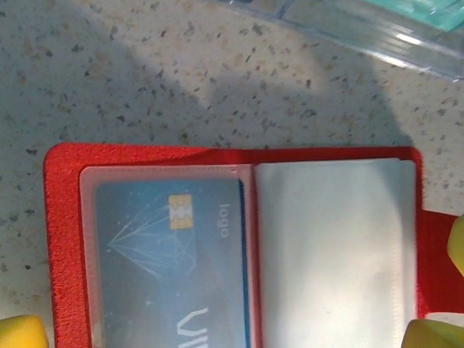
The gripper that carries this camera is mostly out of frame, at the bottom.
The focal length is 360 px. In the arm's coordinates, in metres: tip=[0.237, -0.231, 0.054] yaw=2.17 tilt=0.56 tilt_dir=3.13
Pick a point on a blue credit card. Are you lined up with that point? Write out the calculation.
Blue credit card: pixel (172, 234)
Where the gripper would land: (196, 308)
Offset right in the picture ≈ -0.008 m
Offset up in the picture ≈ 0.024 m
Picture right, in the arm's axes = (cos(yaw), sin(yaw)) = (cos(2.17), sin(2.17)) = (-0.564, 0.826)
Picture up, in the arm's axes = (-sin(yaw), cos(yaw)) = (-0.826, -0.564)
Move = offset right * picture right + offset up * picture up = -0.008 * (-0.564, 0.826) + 0.024 * (-0.826, -0.564) = (-0.015, -0.020) m
Goal = tip + move = (0.237, -0.231) + (-0.015, -0.020) = (0.222, -0.251) m
Length of the move = sqrt((-0.015)^2 + (-0.020)^2) = 0.025 m
Lined up (within 0.02 m)? 0.025 >= 0.02, so no
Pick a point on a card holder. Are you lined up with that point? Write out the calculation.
Card holder: pixel (327, 315)
Where the gripper would land: (196, 308)
Offset right in the picture ≈ 0.058 m
Offset up in the picture ≈ -0.011 m
Picture right, in the arm's axes = (cos(yaw), sin(yaw)) = (cos(2.17), sin(2.17)) = (-0.564, 0.826)
Picture up, in the arm's axes = (-sin(yaw), cos(yaw)) = (-0.826, -0.564)
Move = offset right * picture right + offset up * picture up = 0.058 * (-0.564, 0.826) + (-0.011) * (-0.826, -0.564) = (-0.024, 0.054) m
Goal = tip + move = (0.237, -0.231) + (-0.024, 0.054) = (0.213, -0.177) m
Length of the move = sqrt((-0.024)^2 + 0.054^2) = 0.059 m
Lined up (within 0.02 m)? 0.059 >= 0.02, so no
